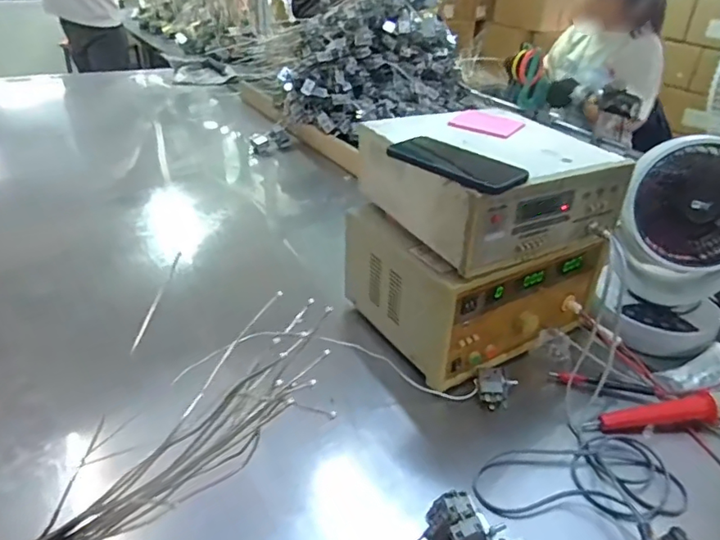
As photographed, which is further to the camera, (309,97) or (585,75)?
(585,75)

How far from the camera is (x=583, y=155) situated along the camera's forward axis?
0.676 meters

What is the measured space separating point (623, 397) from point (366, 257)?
0.417 m

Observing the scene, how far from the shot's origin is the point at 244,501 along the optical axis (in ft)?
2.277

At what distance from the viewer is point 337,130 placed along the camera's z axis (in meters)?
1.440

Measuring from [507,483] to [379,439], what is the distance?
16.7 cm

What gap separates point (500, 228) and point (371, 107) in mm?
910

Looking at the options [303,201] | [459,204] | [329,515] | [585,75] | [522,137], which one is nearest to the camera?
[459,204]

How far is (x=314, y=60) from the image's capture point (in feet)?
4.528

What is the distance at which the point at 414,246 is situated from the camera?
706mm

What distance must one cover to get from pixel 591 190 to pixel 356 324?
405mm

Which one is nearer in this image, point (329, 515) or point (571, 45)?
point (329, 515)

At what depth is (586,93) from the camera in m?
1.767

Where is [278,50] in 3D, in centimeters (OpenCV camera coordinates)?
(-27.7, -75.0, 185.1)

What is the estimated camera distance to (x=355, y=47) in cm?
142.2

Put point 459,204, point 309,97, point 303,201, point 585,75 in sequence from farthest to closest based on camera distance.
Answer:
point 585,75 → point 303,201 → point 309,97 → point 459,204

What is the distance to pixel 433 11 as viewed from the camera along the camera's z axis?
57.09 inches

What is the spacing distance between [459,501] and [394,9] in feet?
4.143

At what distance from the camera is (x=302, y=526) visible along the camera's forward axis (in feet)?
2.251

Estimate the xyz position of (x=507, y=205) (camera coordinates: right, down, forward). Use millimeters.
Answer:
(172, -75, 610)

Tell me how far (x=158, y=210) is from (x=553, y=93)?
1895 mm

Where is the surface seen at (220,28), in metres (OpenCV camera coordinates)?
(-0.566, -0.990, 2.235)
